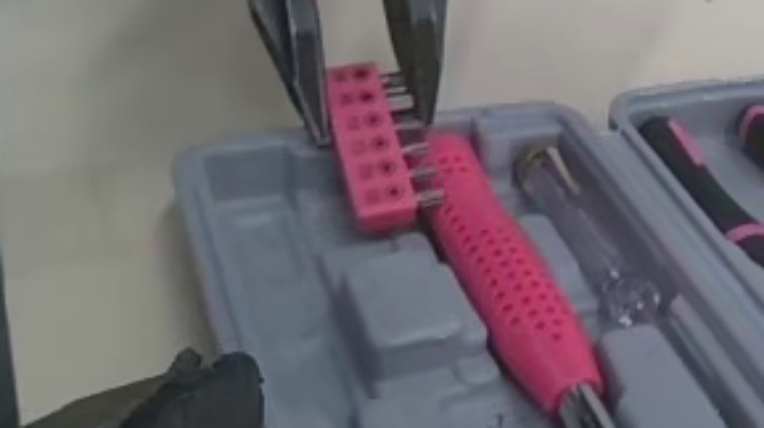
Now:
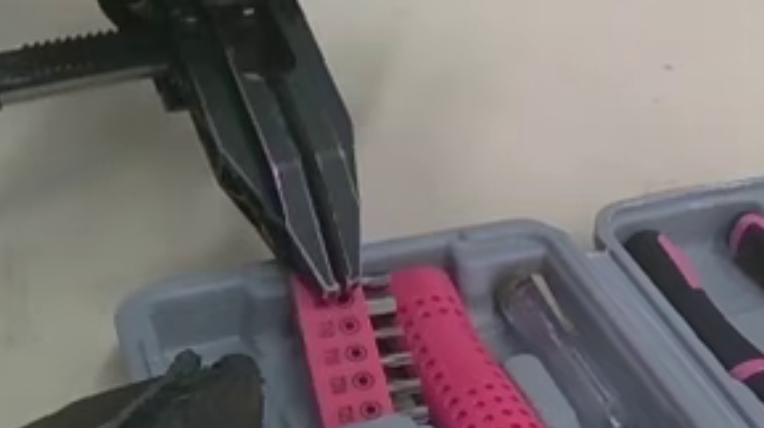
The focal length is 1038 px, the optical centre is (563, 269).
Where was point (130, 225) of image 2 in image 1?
[188, 103]
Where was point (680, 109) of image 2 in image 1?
[704, 21]
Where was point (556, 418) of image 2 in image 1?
[559, 266]
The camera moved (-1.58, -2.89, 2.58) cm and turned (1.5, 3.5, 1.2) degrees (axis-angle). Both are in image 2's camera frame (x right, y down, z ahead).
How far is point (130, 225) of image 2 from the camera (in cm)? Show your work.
Match in image 1: (188, 103)
Lens distortion: small
With the camera's turn undone = (188, 103) rotated by (-1.5, -3.5, -1.2) degrees = (113, 136)
Shift in y = 136 − 225 = -89 px
Pixels from centre = 136 − 269 = -133 px
Depth = (focal length × move down − pixels from centre × move ahead) / shift = (1038 × (-2.89) − (-133) × 2.58) / (-89) = (-2999.82 − (-343.14)) / (-89) = -2656.68 / (-89) = 29.9 cm
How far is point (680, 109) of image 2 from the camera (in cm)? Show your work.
Match in image 1: (704, 21)
Lens distortion: small
With the camera's turn undone = (704, 21) rotated by (-1.5, -3.5, -1.2) degrees = (634, 49)
Shift in y = 49 − 109 = -60 px
Pixels from centre = 49 − 269 = -220 px
Depth = (focal length × move down − pixels from centre × move ahead) / shift = (1038 × (-2.89) − (-220) × 2.58) / (-60) = (-2999.82 − (-567.6)) / (-60) = -2432.22 / (-60) = 40.5 cm
